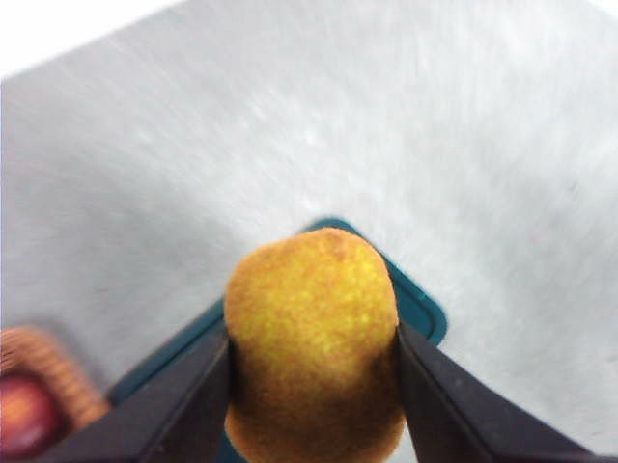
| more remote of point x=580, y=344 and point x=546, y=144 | point x=546, y=144 |
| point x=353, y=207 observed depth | 46 cm |
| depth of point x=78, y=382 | 29 cm |
